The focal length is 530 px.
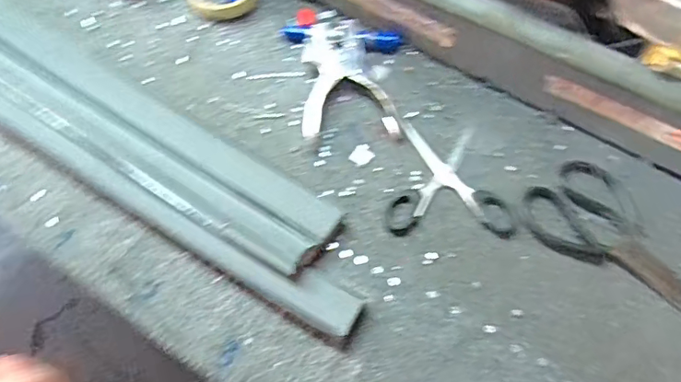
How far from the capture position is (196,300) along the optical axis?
490mm

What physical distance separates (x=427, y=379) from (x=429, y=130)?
257 millimetres

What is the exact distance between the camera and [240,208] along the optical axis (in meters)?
0.493

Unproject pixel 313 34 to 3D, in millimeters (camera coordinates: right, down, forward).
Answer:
(-30, -178, 600)

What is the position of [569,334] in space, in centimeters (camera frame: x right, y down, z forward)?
(20.2, 12.7, 46.6)

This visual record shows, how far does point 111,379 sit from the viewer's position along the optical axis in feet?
4.469

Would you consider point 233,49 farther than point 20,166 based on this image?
Yes

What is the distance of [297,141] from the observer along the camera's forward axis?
561 millimetres

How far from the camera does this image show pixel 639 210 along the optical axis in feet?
1.705

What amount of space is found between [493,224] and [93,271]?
1.262ft

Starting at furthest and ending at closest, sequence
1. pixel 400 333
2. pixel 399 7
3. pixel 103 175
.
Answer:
pixel 399 7 → pixel 103 175 → pixel 400 333

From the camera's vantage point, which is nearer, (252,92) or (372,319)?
(372,319)

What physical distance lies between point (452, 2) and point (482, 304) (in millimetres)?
301

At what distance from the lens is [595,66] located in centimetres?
50.5

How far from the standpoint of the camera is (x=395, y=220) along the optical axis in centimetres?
52.1

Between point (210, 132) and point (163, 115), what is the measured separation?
53 mm

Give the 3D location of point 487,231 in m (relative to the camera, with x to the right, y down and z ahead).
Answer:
(0.142, 0.039, 0.512)

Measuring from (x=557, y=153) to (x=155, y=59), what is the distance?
456 mm

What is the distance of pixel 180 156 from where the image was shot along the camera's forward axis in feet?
1.721

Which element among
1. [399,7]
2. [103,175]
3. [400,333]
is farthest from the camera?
[399,7]

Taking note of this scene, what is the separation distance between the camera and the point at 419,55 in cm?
60.6

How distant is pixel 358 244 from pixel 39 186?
32.7 cm

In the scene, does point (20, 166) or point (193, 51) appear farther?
point (193, 51)
